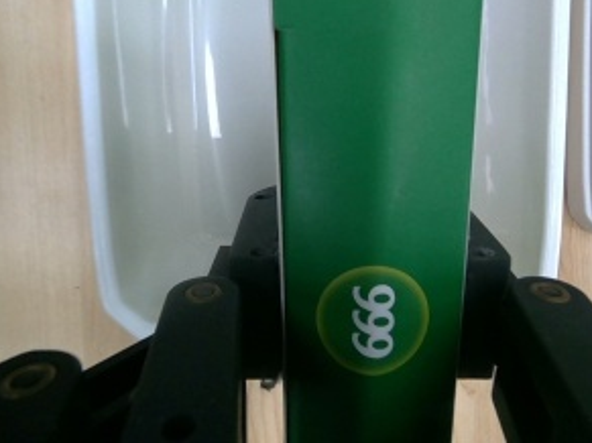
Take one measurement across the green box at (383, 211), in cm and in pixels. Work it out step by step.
Real span ≈ 2.9 cm
Edges: (281, 211), (466, 211)
Span in the image = 466 - 281 = 185 px
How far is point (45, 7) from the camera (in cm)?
27.0
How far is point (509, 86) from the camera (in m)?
0.294
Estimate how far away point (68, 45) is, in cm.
27.3
